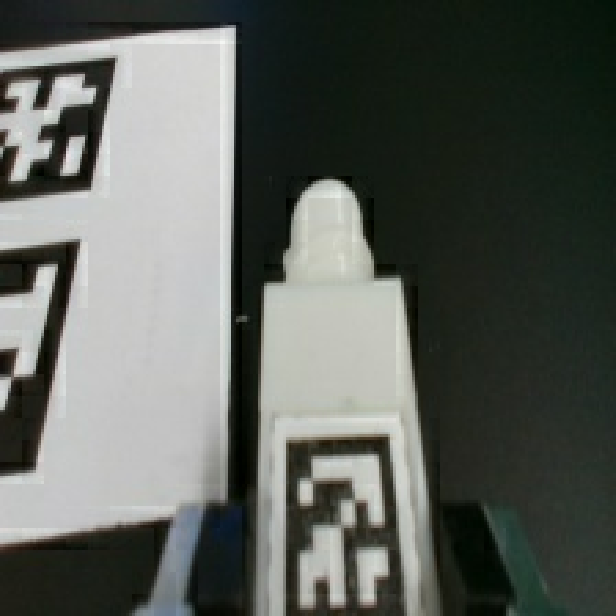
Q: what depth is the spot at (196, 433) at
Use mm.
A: 114 mm from the camera.
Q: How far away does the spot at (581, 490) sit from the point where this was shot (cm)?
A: Somewhere near 10.8 cm.
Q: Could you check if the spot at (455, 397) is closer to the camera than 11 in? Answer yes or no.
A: Yes.
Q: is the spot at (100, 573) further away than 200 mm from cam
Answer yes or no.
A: No.
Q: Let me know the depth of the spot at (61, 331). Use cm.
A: The spot at (61, 331) sits about 12.6 cm away.
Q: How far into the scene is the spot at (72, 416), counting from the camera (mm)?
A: 115 mm.
